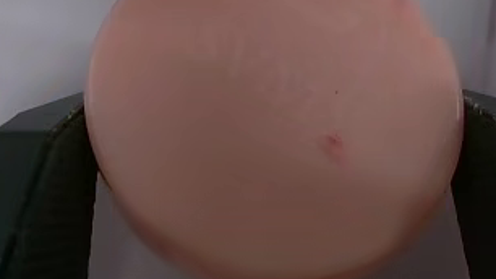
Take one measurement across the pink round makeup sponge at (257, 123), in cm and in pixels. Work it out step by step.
Actual span ≈ 4.6 cm
Edge pixels: (127, 216), (419, 9)
Span in pixels = √((419 − 127)² + (216 − 9)²) = 358 px
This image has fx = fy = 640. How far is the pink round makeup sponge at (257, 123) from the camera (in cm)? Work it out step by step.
Depth = focal length × actual span / span in pixels = 640 × 4.6 / 358 = 8.2 cm
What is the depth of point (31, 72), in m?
0.121
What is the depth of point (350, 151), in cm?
7.9
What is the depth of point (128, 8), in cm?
8.6
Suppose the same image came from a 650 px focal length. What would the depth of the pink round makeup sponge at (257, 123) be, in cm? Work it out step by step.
Depth = focal length × actual span / span in pixels = 650 × 4.6 / 358 = 8.4 cm
